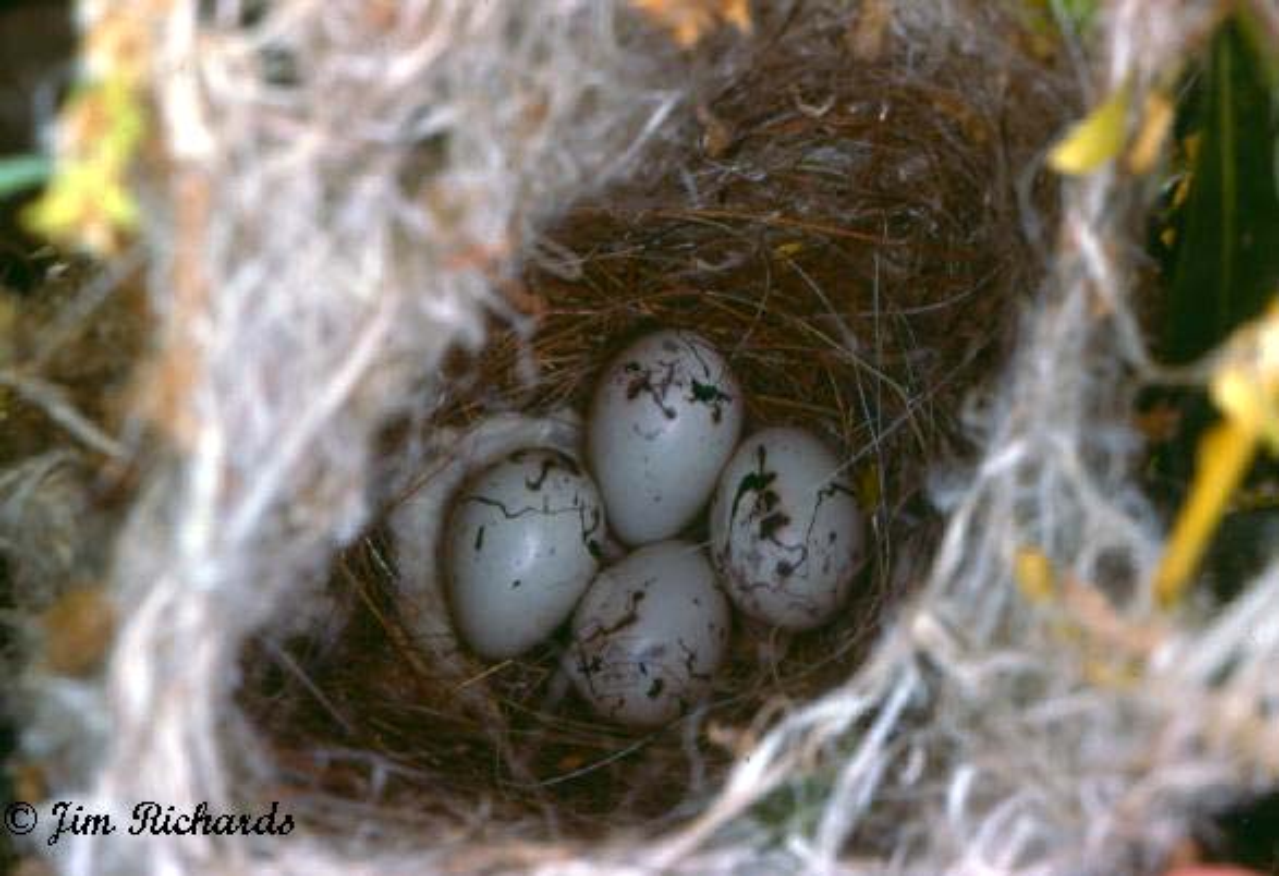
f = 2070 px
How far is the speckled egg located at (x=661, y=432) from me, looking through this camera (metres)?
0.24 m.
